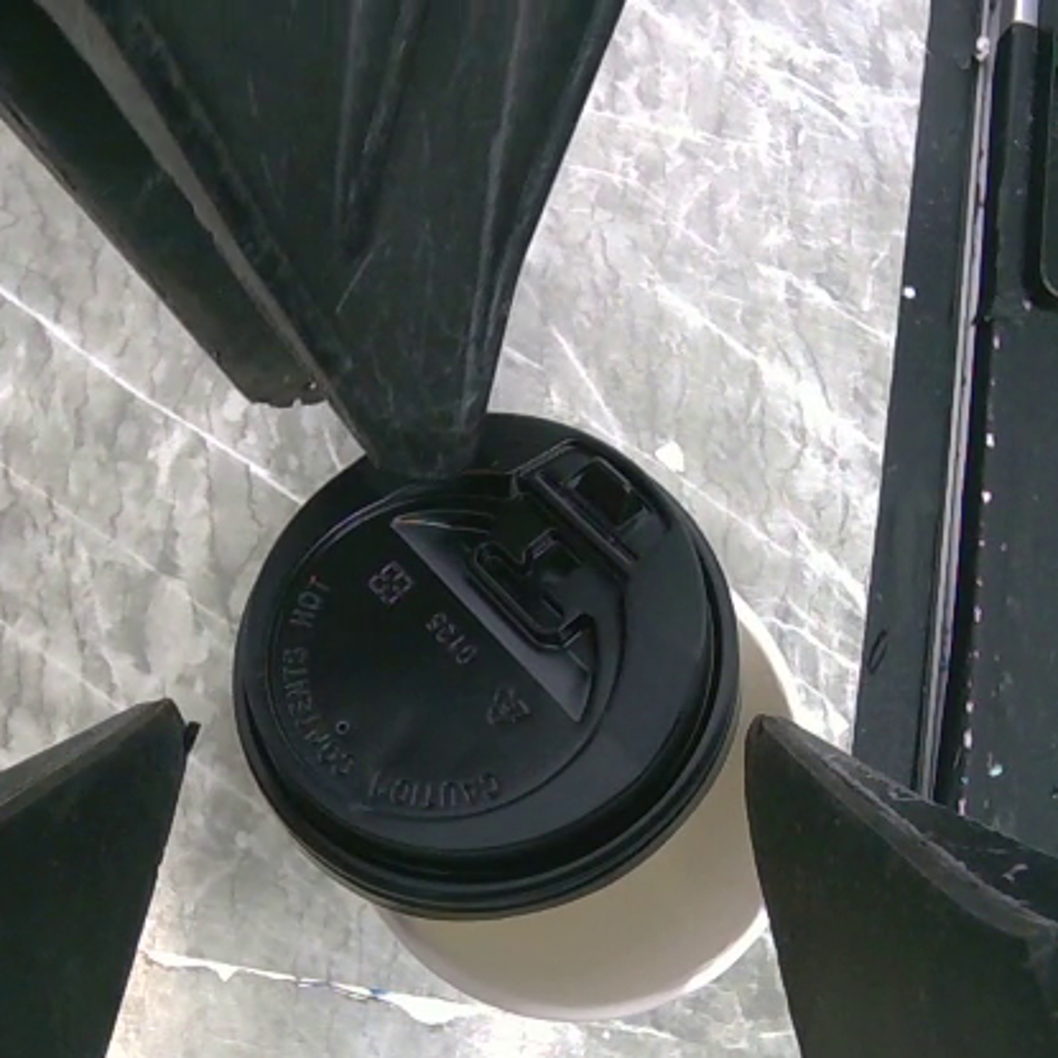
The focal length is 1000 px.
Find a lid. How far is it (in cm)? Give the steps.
Position in the image: (488, 669)
Endpoints: (251, 757), (726, 587)
Size in the image = √((726 − 251)² + (757 − 587)²) = 505 px
Physical size ≈ 8.2 cm
Distance = focal length × physical size ÷ size in the image = 1000 × 8.2 ÷ 505 = 16.2 cm
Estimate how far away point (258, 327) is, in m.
0.163
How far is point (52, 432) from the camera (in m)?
0.278
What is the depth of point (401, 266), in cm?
12.0
